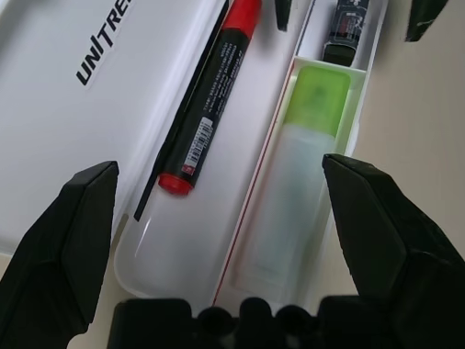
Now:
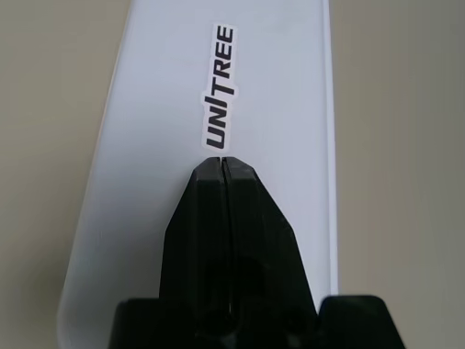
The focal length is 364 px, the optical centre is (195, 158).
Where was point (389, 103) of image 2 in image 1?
[444, 119]
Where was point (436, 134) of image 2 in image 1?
out of view
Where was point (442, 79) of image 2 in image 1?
out of view
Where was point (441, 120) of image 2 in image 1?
out of view
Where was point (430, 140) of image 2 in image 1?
out of view
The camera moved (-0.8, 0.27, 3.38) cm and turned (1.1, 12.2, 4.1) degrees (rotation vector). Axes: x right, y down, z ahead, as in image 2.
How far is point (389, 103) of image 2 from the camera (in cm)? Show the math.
Match in image 1: (444, 119)
Lens distortion: small
Without the rotation = (444, 119) rotated by (-1.1, -12.2, -4.1) degrees = (340, 117)
Disparity in x = 340 - 389 = -49 px
Pixels from centre = 340 - 195 = 145 px
Depth = (focal length * move right - pixels from centre * move ahead) / disparity = (364 * (-0.8) - 145 * 3.38) / (-49) = (-291.2 - 490.1) / (-49) = -781.3 / (-49) = 15.9 cm
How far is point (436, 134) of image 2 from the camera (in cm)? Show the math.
Match in image 1: out of view, so can't triangulate
Depth: about 15.8 cm
